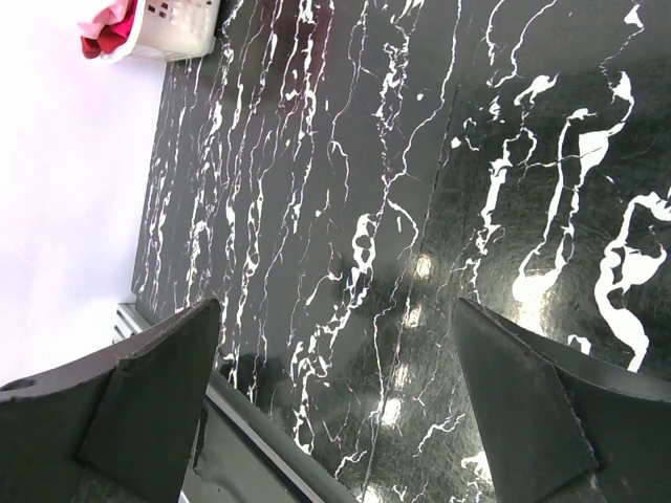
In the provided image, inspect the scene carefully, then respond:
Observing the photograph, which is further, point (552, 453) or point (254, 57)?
point (254, 57)

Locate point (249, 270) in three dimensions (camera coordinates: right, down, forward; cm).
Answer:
(-9.4, 1.5, 42.8)

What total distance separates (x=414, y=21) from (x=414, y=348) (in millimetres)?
229

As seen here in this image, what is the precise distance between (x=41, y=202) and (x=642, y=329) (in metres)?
0.779

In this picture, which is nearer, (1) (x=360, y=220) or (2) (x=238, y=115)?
(1) (x=360, y=220)

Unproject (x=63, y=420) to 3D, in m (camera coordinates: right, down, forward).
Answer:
(-0.045, 0.027, 0.065)

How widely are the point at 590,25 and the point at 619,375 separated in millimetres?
201

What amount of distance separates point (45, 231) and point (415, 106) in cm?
65.5

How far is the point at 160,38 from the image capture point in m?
0.492

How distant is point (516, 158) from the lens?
228 mm

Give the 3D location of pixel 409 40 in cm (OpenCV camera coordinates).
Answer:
(5.0, -15.5, 29.3)

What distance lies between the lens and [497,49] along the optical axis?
24.2cm

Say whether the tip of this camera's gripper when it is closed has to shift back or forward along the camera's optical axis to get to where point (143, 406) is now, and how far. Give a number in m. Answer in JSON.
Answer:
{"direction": "back", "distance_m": 0.057}

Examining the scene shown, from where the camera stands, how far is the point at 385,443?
0.278 m

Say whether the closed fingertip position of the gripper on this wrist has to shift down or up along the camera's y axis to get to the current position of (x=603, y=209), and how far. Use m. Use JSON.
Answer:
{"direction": "up", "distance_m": 0.042}

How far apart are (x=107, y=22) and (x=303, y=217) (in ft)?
1.135

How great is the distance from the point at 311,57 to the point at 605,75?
257 mm

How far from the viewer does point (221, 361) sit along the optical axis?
456 millimetres

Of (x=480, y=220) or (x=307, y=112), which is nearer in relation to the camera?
(x=480, y=220)

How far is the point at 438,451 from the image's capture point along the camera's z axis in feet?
0.813

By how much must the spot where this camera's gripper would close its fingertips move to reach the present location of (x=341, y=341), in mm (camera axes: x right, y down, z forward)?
(3, 46, 169)

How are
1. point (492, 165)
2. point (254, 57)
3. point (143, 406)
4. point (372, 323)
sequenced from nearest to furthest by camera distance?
point (143, 406), point (492, 165), point (372, 323), point (254, 57)

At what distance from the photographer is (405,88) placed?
292 mm

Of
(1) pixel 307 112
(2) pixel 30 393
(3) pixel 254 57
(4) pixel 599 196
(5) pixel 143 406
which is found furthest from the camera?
(3) pixel 254 57

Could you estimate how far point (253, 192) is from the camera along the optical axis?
1.430ft

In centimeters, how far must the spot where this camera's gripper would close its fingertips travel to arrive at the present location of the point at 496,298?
12.0

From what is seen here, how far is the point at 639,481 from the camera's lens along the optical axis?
0.061 metres
